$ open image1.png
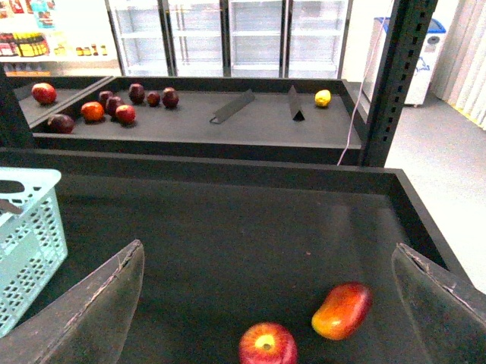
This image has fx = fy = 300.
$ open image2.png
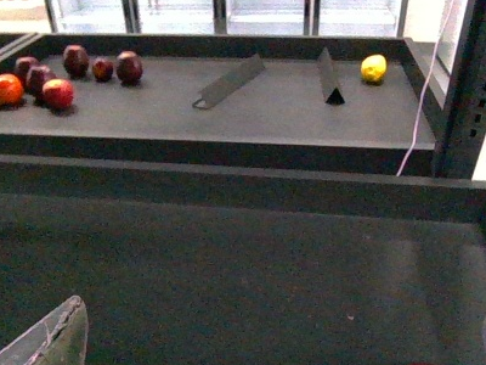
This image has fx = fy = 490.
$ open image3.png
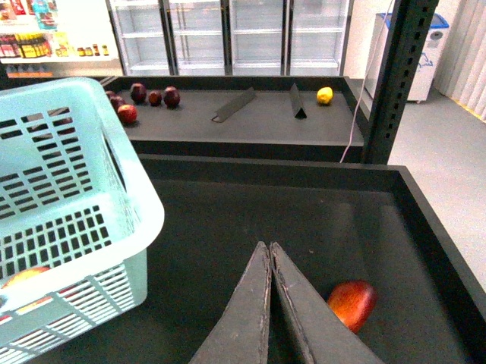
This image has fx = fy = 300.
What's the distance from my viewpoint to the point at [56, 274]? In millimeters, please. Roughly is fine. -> ~210mm.
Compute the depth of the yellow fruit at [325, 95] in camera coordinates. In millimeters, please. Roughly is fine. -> ~1280mm.
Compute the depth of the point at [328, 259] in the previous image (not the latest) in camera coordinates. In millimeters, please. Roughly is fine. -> ~715mm.
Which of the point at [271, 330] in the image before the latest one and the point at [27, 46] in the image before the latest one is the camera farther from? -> The point at [27, 46] in the image before the latest one.
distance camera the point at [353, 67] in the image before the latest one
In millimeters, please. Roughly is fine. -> ~1454mm.
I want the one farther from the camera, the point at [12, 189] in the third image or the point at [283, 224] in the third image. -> The point at [283, 224] in the third image.
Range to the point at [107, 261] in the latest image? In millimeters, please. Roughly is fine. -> ~219mm.
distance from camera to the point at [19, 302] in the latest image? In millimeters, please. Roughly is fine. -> ~200mm.
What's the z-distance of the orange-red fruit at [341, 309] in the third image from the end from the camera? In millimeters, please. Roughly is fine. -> ~458mm.
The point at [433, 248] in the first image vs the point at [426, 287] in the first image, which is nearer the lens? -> The point at [426, 287] in the first image.
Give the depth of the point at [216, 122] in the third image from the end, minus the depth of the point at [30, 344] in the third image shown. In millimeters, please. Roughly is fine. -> 910mm.
